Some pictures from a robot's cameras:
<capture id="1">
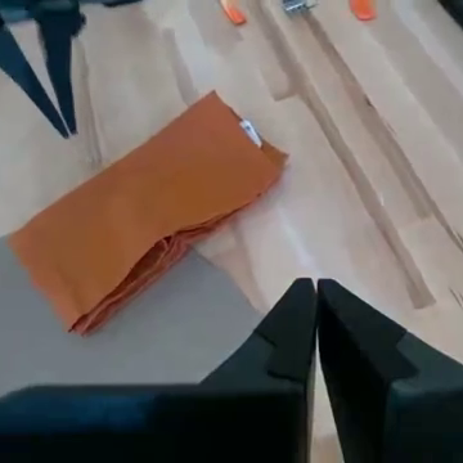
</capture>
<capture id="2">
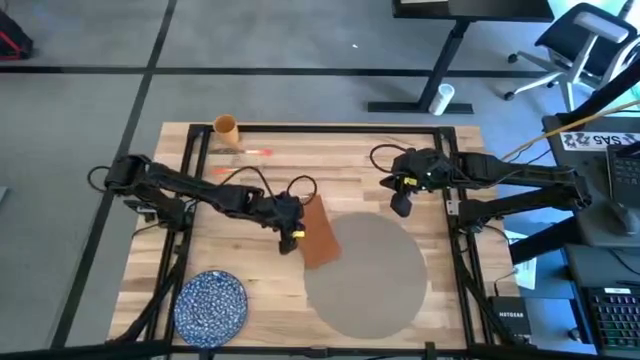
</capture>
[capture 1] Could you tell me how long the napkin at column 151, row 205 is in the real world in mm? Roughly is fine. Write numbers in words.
two hundred twenty-six millimetres

